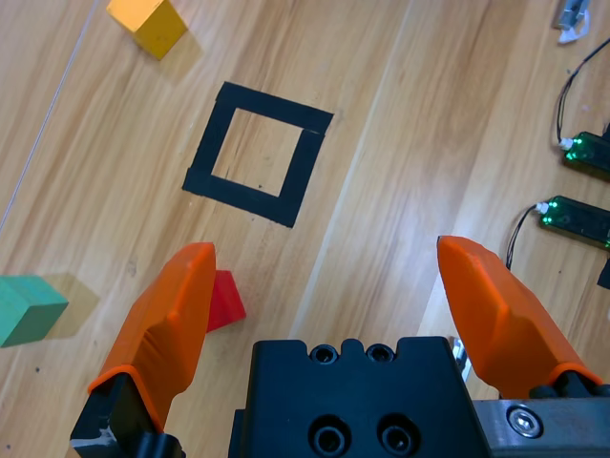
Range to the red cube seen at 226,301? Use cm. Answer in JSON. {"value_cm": 27.5}
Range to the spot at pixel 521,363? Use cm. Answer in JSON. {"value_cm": 9.1}
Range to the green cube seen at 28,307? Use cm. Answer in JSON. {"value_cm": 28.3}
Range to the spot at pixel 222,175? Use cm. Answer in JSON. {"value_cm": 32.0}
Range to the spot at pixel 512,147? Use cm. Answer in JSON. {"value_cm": 29.2}
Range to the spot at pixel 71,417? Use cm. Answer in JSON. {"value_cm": 30.9}
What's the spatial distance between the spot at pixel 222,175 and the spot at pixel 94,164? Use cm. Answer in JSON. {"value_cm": 12.3}
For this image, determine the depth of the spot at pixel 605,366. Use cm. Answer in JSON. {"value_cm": 26.5}
